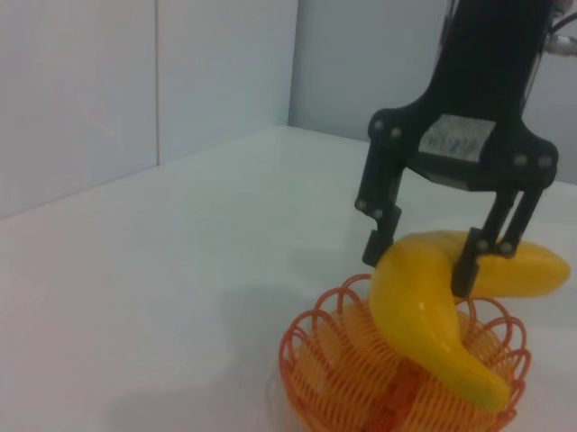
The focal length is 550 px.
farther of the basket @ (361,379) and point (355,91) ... point (355,91)
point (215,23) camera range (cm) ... 78.2
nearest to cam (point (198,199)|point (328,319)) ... point (328,319)
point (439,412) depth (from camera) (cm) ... 31.7
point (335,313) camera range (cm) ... 35.8
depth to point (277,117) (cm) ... 103.3
